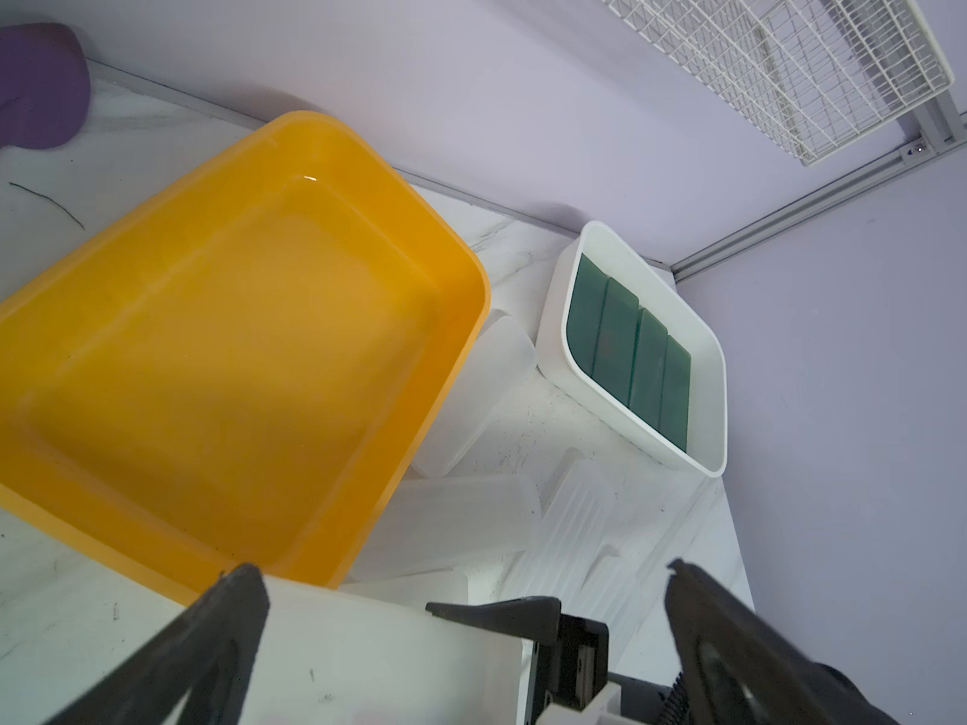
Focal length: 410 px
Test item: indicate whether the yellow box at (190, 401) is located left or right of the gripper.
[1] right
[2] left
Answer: [2]
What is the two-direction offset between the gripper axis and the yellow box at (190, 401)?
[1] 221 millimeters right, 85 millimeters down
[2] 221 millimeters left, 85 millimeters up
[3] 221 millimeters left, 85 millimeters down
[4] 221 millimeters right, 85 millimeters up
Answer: [3]
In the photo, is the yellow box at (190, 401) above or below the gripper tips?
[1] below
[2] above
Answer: [2]
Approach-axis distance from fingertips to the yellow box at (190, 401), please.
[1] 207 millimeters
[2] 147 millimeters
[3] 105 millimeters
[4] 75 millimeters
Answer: [1]
